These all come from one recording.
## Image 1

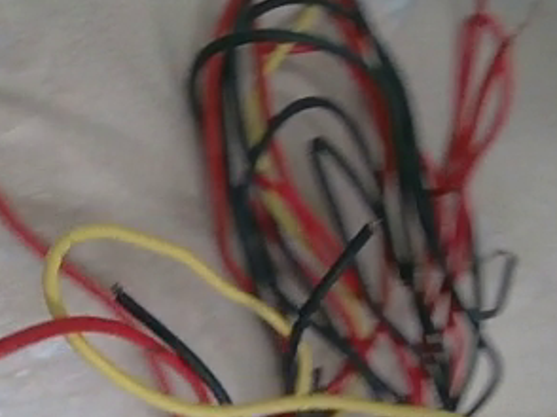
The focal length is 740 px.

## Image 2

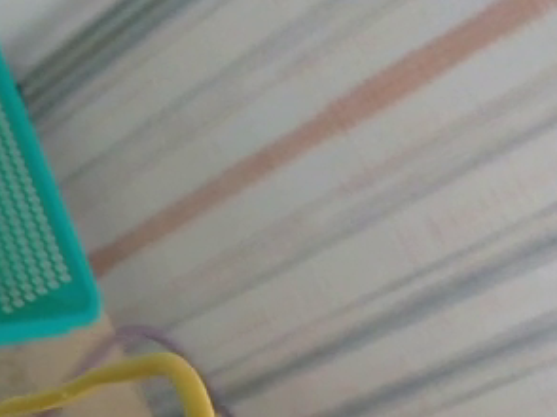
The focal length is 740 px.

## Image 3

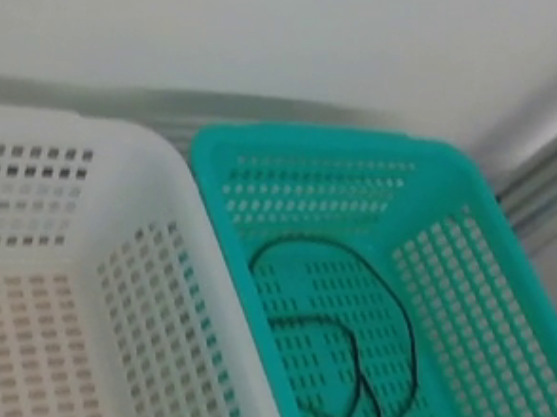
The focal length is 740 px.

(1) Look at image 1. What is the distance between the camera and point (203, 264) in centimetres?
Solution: 21
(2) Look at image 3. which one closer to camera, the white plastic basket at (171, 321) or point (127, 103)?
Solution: white plastic basket at (171, 321)
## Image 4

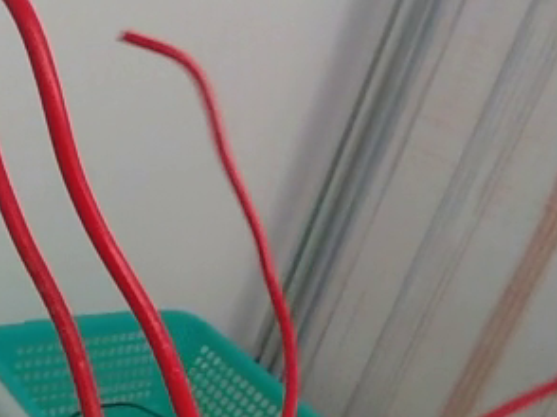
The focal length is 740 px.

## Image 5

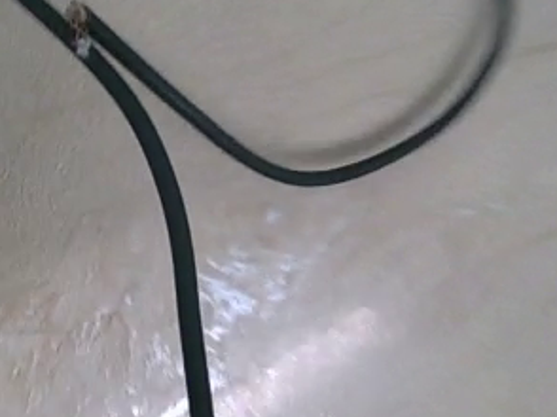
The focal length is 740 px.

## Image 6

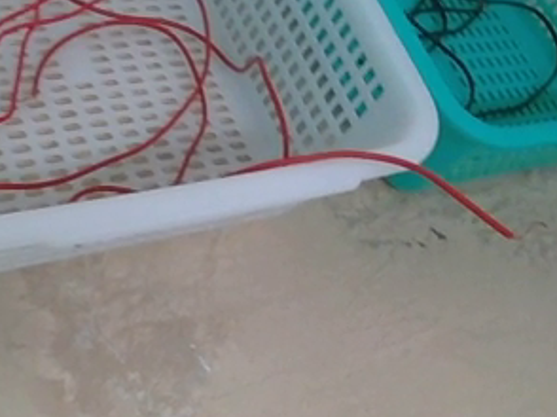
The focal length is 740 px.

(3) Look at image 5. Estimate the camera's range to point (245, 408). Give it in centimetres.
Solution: 16
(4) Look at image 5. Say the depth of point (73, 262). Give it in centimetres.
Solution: 14
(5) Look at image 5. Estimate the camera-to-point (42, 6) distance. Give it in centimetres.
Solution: 13
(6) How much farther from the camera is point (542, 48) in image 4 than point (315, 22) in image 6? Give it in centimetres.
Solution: 37
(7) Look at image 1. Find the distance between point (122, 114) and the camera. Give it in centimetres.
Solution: 20
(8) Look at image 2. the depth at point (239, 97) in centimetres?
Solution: 88
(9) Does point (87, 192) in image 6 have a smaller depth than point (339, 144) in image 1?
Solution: no
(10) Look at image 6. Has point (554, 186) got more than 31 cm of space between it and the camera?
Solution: yes
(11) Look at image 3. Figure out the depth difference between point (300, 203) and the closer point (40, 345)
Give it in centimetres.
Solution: 14
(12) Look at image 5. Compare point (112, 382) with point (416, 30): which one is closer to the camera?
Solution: point (112, 382)
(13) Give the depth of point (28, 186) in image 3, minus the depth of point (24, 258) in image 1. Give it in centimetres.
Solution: 24
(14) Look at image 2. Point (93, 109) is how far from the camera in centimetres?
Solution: 95
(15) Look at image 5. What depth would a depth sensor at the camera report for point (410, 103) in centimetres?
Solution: 17
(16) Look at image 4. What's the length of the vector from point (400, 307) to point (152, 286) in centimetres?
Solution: 29
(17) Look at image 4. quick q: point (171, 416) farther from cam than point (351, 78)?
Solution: no
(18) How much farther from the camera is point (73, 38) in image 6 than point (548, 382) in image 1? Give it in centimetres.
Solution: 9
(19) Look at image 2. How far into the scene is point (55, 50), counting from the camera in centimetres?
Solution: 95
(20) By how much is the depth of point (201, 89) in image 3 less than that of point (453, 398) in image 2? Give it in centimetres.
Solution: 23
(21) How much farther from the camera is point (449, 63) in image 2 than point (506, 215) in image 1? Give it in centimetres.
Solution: 48
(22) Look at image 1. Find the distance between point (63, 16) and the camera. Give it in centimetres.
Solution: 18
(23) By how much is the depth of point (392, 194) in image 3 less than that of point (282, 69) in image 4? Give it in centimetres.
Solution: 25
